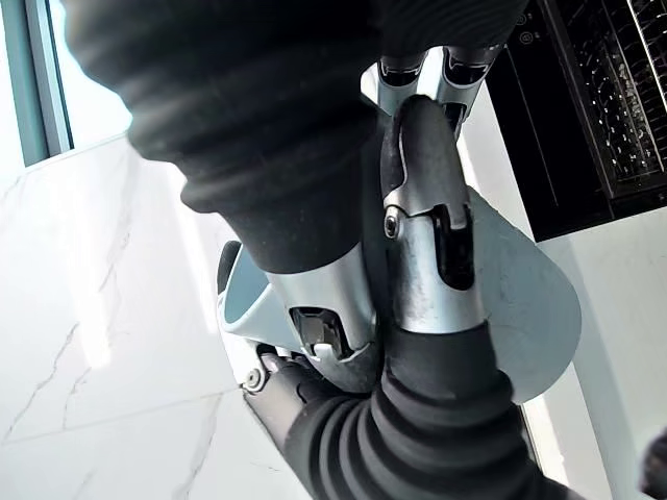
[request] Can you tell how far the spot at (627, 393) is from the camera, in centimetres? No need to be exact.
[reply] Maybe 37 cm.
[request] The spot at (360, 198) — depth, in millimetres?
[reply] It's 73 mm away.
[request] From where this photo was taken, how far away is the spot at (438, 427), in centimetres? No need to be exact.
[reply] Looks like 8 cm.
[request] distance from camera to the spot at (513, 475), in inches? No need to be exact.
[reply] Estimated at 3 in.
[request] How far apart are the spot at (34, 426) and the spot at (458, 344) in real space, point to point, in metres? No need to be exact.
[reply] Approximately 0.70 m.
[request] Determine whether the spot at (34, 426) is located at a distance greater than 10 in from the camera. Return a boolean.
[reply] True
